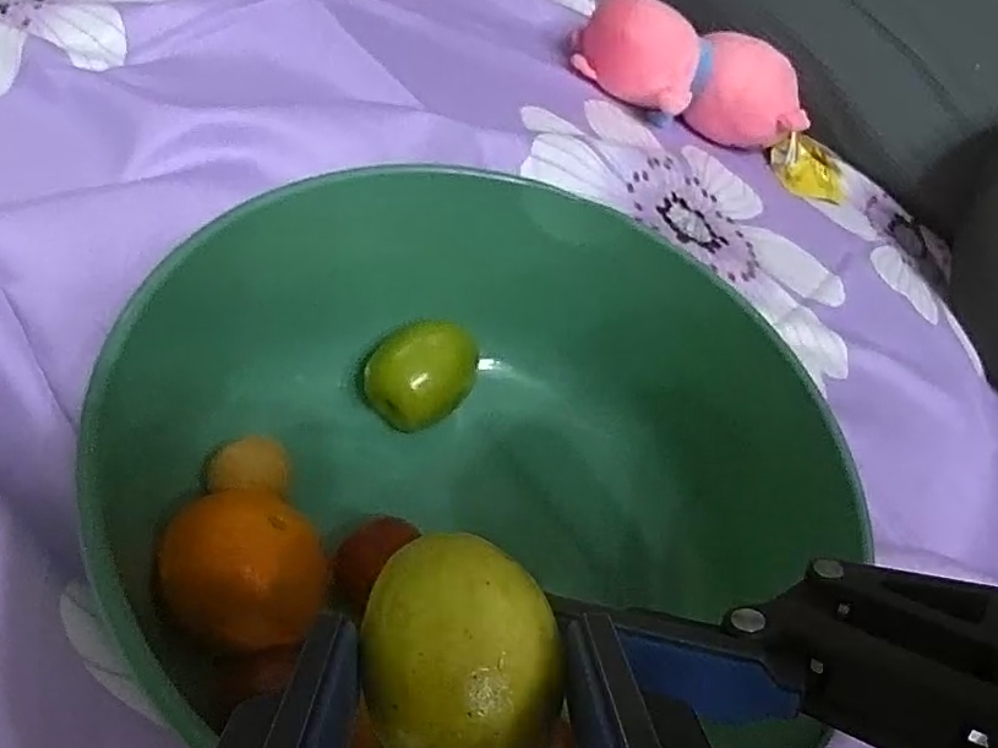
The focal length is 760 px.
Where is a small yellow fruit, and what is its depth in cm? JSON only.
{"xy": [250, 465], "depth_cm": 21.3}
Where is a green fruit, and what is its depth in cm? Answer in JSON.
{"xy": [421, 374], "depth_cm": 24.3}
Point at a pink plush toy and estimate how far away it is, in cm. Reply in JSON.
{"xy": [685, 67], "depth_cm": 46.5}
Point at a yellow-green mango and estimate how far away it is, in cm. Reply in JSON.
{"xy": [464, 655], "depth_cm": 10.9}
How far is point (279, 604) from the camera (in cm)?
18.1
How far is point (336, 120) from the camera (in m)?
0.32
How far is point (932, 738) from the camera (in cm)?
11.1
